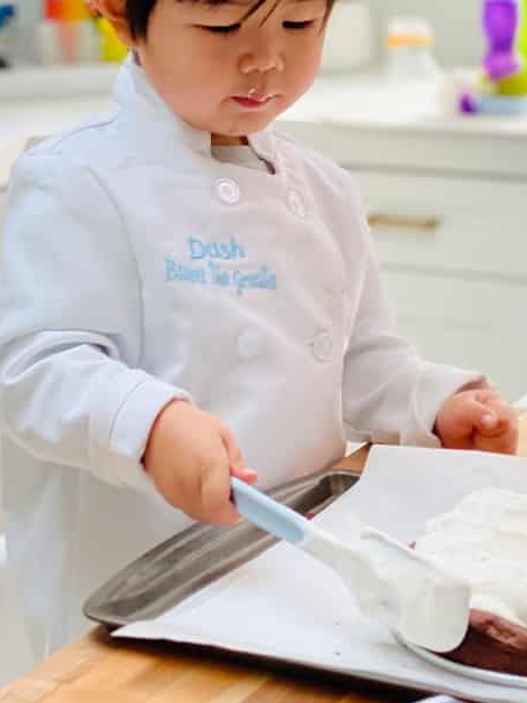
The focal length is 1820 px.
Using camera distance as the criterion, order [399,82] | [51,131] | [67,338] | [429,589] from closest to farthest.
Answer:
1. [429,589]
2. [67,338]
3. [51,131]
4. [399,82]

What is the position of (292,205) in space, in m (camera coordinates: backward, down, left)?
(-1.25, -0.10, -0.02)

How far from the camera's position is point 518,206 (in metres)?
2.54

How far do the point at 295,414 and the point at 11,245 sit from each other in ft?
0.72

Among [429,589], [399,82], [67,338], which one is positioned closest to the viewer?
[429,589]

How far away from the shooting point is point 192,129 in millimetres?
1210

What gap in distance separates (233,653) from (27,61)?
7.78 ft

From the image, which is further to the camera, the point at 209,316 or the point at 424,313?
the point at 424,313

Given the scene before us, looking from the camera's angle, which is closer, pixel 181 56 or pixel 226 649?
pixel 226 649

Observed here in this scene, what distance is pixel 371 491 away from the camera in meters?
1.14

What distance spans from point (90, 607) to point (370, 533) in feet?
0.53

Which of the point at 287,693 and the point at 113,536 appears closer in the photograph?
the point at 287,693

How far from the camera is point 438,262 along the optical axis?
103 inches

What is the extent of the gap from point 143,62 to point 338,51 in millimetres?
2060

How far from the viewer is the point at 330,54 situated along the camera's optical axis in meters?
3.20

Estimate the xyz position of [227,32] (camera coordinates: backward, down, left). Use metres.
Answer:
(-1.13, -0.20, 0.02)

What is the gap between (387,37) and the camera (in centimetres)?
318

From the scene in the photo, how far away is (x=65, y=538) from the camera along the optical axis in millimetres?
1228

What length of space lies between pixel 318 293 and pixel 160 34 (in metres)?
0.21

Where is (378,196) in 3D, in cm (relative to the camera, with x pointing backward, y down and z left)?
(-265, -23, -17)

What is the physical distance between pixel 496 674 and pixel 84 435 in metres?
0.30

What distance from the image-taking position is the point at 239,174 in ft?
4.02

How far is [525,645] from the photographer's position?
88 centimetres
